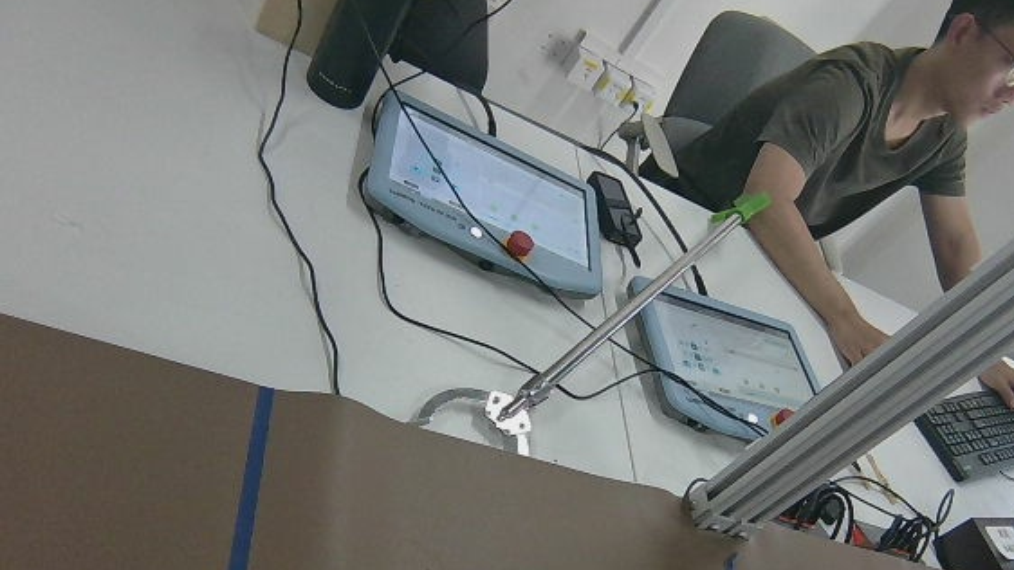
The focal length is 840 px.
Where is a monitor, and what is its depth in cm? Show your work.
Location: (511, 190)
Edges: (374, 146), (599, 257)
Apparent size = √((599 − 374)² + (257 − 146)²) = 251 px
Physical size ≈ 29.4 cm
Distance from the camera = focal length × physical size / apparent size = 840 × 29.4 / 251 = 98.4 cm
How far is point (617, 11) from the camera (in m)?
2.357
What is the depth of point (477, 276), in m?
0.934
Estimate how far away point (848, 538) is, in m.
0.972
